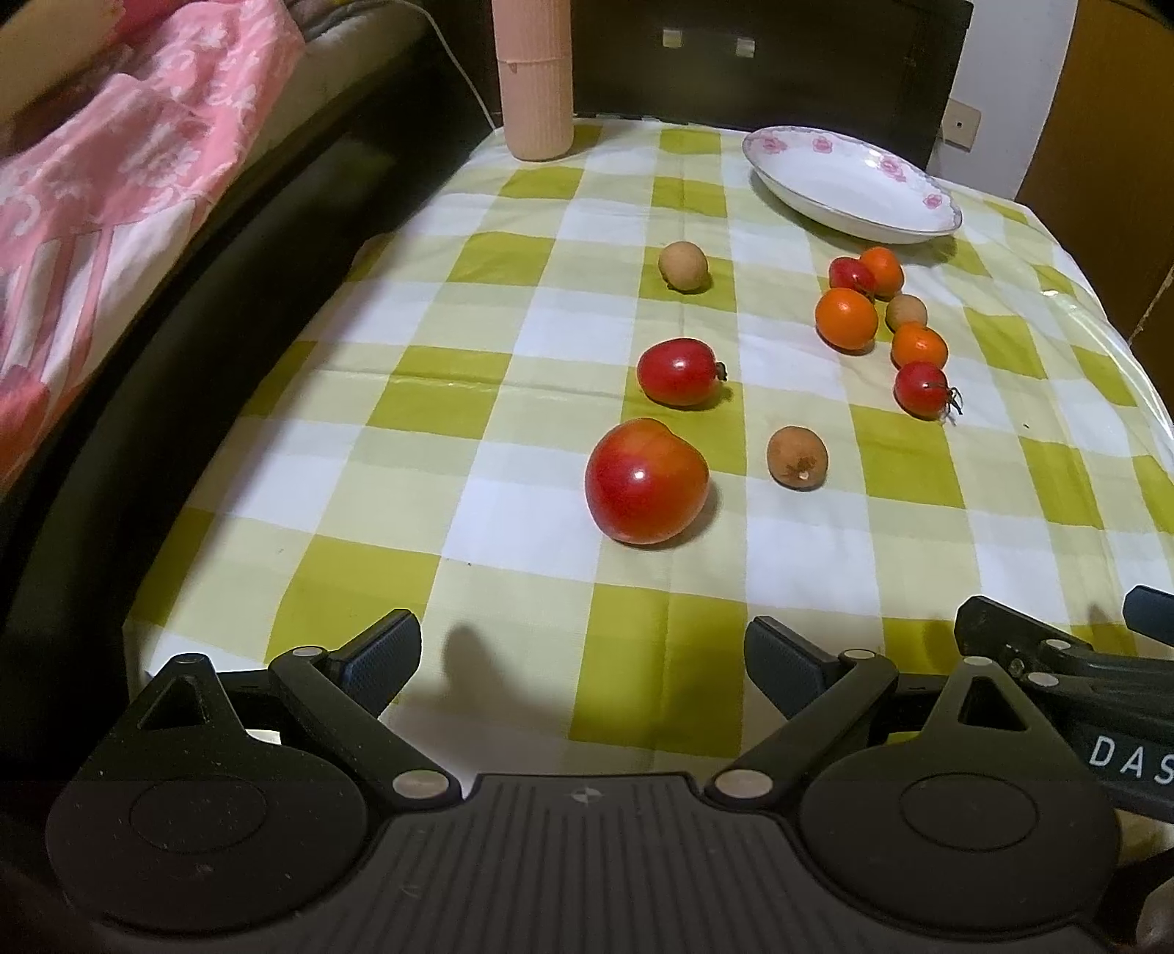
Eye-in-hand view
Suppose the small orange fruit @ (845,316) gets carried past the tall pink cylinder @ (532,31) to its far side. Would it go right or left across the image?
Left.
Held up as a printed transparency and seen from its printed side, which side of the small orange fruit @ (845,316) would the big red tomato @ (646,478) be on, left or right?
Left.
If your eyes travel down the frame, which of the small orange fruit @ (845,316) or the big red tomato @ (646,478) is the final one they meet?
The big red tomato.
